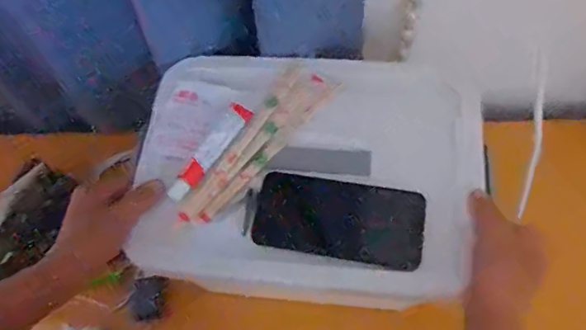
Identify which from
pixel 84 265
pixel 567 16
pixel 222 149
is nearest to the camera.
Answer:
pixel 84 265

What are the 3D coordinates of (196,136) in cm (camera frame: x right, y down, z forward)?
(-9.4, -2.7, 46.9)

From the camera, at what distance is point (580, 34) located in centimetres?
51.8

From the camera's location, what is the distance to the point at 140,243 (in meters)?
0.426

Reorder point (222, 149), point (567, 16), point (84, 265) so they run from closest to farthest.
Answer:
point (84, 265) < point (222, 149) < point (567, 16)

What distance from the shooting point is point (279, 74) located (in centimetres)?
49.8

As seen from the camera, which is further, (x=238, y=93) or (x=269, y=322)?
(x=269, y=322)

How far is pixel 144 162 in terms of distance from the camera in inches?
18.33

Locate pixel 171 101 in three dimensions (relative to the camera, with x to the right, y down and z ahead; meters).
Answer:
(-0.125, -0.065, 0.499)

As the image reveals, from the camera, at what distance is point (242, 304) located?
1.867 feet

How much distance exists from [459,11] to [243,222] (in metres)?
0.321

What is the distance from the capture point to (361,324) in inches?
21.19

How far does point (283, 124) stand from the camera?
47.5cm

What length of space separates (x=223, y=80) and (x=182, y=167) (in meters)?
0.107

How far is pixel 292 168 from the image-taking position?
17.93 inches

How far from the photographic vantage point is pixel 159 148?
47.0 cm

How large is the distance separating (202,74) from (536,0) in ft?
1.166

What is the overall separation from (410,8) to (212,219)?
0.984 feet

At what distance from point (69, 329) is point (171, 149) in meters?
0.258

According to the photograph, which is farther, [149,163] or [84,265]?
[149,163]

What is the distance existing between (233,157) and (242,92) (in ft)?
0.251

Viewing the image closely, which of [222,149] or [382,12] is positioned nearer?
[222,149]

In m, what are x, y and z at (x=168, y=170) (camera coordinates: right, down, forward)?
(-0.116, 0.005, 0.455)
